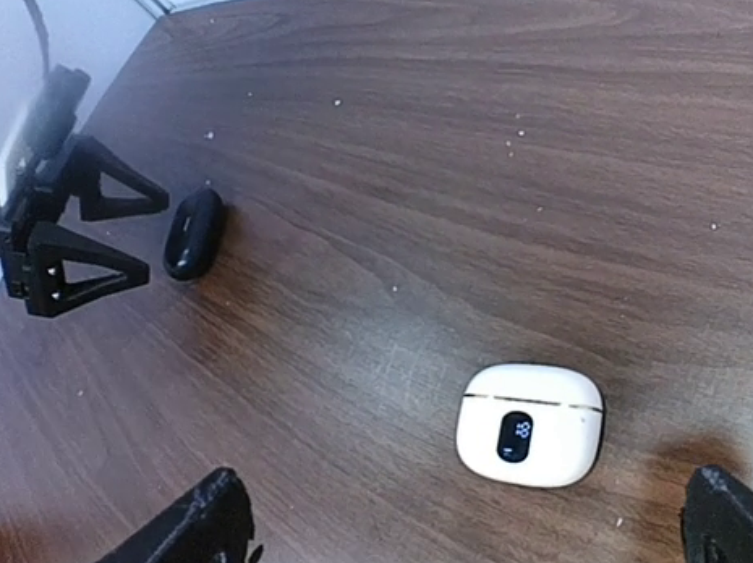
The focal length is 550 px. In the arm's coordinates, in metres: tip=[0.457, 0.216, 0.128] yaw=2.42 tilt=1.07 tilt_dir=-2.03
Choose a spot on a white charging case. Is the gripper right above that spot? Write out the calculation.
White charging case: at (531, 416)
Going straight down, the gripper lands at: (595, 519)
Offset right in the picture: about -0.014 m
Offset up in the picture: about 0.038 m
Picture right, in the arm's axes = (cos(yaw), sin(yaw)) = (cos(2.42), sin(2.42)) = (-0.751, 0.661)
Picture up, in the arm's axes = (-sin(yaw), cos(yaw)) = (-0.661, -0.751)
Move = offset right * picture right + offset up * picture up = -0.014 * (-0.751, 0.661) + 0.038 * (-0.661, -0.751) = (-0.015, -0.038) m
Goal = tip + move = (0.457, 0.216) + (-0.015, -0.038) = (0.442, 0.178) m
Distance to move = sqrt((-0.015)^2 + (-0.038)^2) = 0.041 m
Lined up (within 0.02 m)? 0.041 >= 0.02, so no
